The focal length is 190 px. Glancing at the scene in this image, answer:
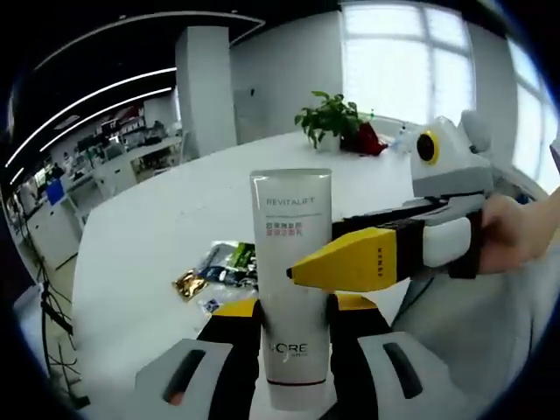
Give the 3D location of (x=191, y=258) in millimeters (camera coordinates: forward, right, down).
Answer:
(373, -209, 111)

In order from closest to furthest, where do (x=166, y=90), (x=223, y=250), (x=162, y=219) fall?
(x=223, y=250) < (x=162, y=219) < (x=166, y=90)

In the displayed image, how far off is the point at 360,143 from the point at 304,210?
1043 millimetres

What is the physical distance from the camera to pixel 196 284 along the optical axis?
31.2cm

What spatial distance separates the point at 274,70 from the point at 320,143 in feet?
8.36

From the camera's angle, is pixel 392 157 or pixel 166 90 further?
pixel 166 90

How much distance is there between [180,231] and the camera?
0.46 m

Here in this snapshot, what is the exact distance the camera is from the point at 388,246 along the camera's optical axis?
64 mm

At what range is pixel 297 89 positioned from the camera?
248.0cm

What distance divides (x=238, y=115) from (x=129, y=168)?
8.614 feet

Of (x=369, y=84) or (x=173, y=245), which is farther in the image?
(x=369, y=84)

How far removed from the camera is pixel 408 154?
3.359 feet

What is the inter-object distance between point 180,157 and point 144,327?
1710mm

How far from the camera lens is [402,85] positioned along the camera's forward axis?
1515 mm

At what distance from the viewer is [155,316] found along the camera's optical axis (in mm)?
241

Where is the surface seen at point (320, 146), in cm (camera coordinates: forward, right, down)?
(101.2, 21.4, -36.4)

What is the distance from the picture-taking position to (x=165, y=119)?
4372 millimetres
